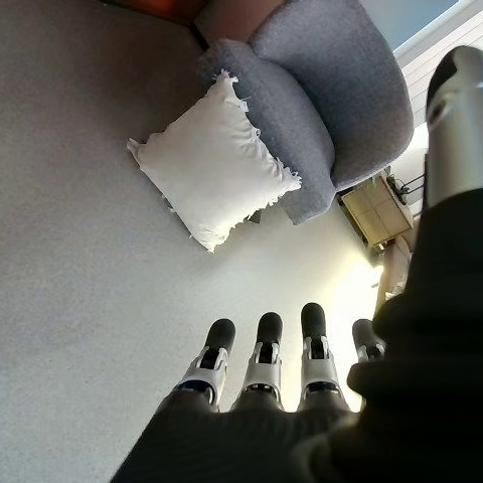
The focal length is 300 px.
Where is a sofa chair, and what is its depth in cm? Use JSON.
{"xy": [313, 91], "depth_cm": 132.3}
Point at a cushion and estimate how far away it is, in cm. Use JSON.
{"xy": [214, 162], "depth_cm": 84.5}
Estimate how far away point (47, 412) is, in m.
0.54
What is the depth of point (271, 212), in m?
1.40
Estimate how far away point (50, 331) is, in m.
0.59
